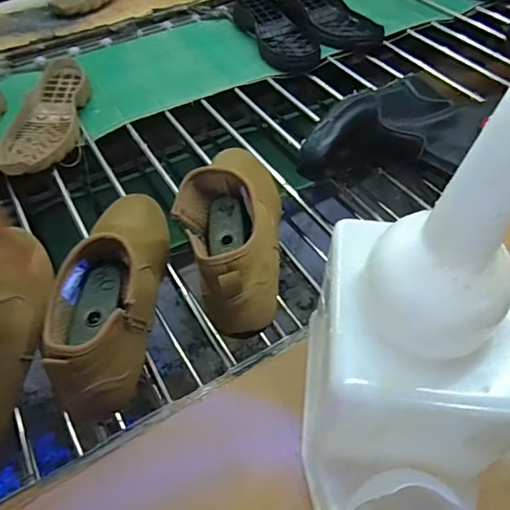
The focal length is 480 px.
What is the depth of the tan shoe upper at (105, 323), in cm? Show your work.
Edge pixels: (128, 195), (76, 422)
Actual size: about 23.7 cm
Apparent size = sqrt((128 - 76)^2 + (422 - 195)^2) = 233 px
Distance = focal length * actual size / apparent size = 480 * 23.7 / 233 = 48.8 cm
